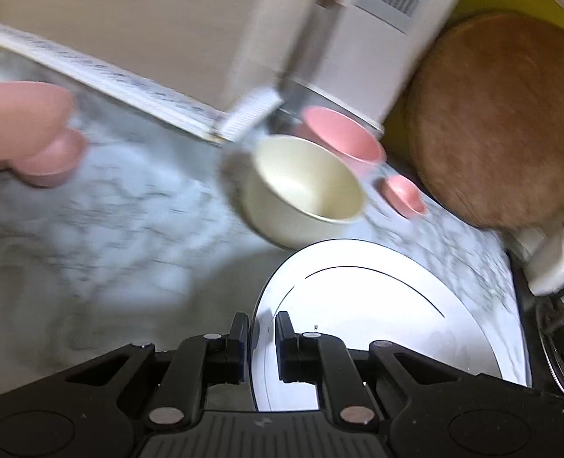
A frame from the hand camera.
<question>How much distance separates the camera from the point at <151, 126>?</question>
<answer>~11.1 inches</answer>
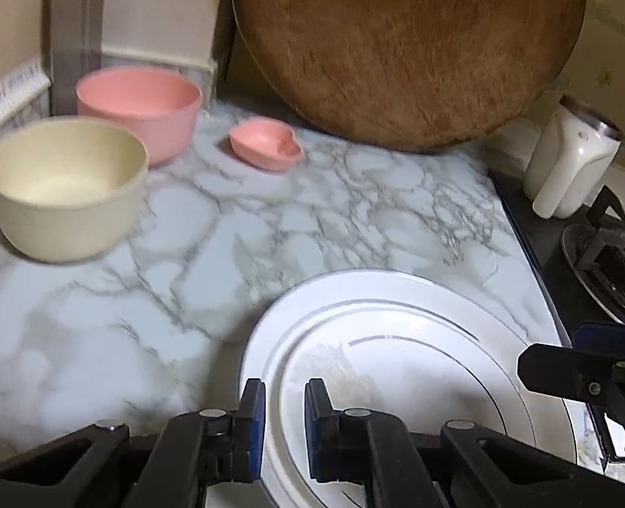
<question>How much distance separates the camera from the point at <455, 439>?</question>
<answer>~3.5 inches</answer>
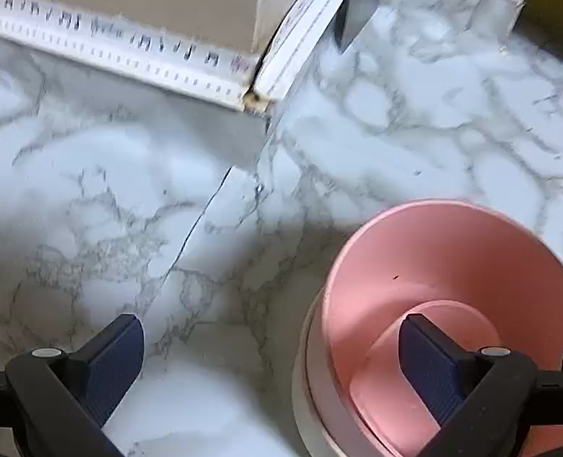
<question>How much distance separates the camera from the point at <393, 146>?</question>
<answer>~14.0 inches</answer>
